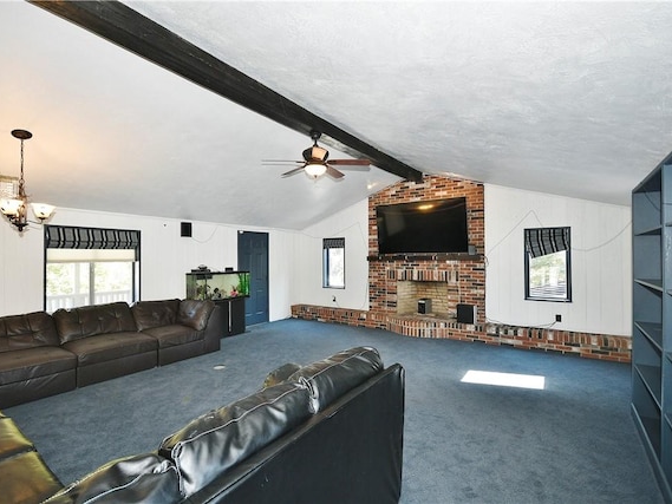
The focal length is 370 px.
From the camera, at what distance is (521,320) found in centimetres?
605

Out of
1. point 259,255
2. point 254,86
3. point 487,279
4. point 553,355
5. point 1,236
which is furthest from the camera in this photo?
point 259,255

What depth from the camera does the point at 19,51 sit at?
2.45m

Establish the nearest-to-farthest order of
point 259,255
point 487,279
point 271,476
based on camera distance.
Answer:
1. point 271,476
2. point 487,279
3. point 259,255

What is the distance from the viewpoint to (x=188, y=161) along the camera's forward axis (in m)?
4.49

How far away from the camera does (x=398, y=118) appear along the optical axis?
330 cm

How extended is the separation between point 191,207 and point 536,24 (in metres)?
5.52

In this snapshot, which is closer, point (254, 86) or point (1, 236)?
point (254, 86)

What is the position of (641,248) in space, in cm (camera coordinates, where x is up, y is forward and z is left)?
(3, 317, -262)

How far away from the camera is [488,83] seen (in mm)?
2210

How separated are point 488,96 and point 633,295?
2317mm

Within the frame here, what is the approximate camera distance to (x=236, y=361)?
514 centimetres

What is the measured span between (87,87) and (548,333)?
6524 millimetres

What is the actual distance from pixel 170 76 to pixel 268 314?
5.93 metres

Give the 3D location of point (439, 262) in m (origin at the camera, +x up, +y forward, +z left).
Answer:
(-0.20, 6.89, -1.95)

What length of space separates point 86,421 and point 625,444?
4521mm

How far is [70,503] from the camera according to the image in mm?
925

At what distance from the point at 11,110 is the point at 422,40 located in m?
3.29

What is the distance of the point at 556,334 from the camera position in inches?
222

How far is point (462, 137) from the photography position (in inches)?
139

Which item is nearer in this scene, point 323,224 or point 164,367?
point 164,367

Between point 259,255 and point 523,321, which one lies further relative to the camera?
point 259,255

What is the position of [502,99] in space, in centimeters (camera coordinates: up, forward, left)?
(100, 240, -109)
